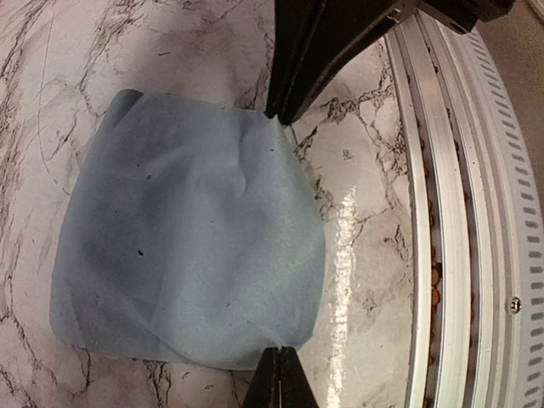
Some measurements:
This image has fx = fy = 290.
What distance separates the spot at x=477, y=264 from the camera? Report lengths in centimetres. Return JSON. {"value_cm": 13.9}
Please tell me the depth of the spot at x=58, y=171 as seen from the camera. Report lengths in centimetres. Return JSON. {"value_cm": 12.6}
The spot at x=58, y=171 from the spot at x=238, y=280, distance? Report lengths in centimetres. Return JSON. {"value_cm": 11.7}
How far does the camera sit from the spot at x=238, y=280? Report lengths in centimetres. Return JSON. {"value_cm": 11.7}
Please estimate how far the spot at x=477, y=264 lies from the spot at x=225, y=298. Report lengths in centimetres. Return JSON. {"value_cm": 14.2}
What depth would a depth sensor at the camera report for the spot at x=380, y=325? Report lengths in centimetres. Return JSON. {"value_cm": 12.0}
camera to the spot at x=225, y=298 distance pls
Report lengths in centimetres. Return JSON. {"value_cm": 11.5}
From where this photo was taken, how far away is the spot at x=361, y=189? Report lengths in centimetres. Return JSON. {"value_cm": 13.9}
